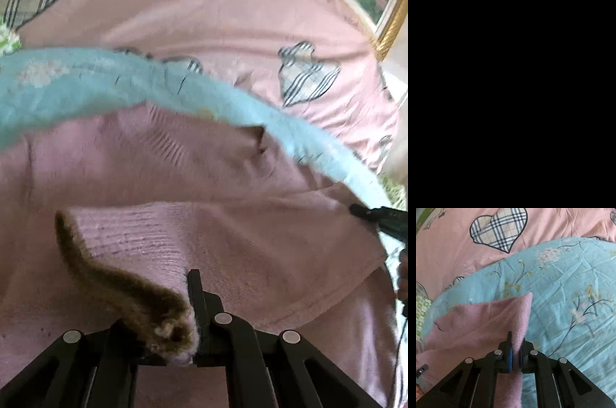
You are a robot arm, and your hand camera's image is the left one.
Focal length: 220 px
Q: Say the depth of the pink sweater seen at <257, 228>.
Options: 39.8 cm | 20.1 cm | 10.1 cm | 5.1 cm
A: 20.1 cm
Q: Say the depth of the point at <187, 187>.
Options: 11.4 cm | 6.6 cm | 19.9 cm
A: 19.9 cm
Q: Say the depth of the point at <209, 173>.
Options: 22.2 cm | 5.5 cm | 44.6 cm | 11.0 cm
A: 22.2 cm
